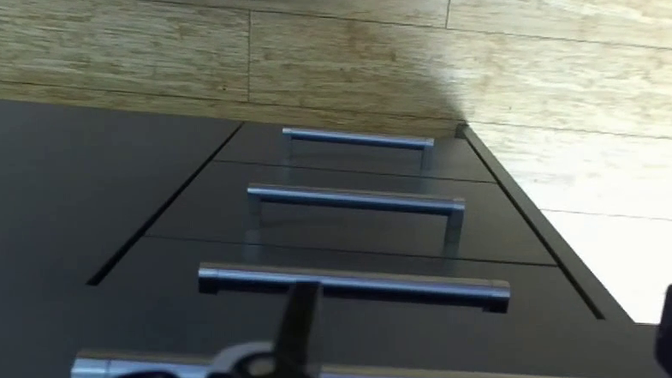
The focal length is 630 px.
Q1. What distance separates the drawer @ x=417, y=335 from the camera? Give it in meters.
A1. 0.346 m

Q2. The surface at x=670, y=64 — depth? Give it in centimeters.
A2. 98.7 cm

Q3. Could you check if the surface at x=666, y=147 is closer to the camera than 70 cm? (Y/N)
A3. N

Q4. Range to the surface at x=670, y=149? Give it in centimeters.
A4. 102.5 cm

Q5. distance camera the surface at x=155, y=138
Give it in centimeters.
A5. 78.5 cm

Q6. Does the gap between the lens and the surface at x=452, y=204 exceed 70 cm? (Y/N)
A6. N

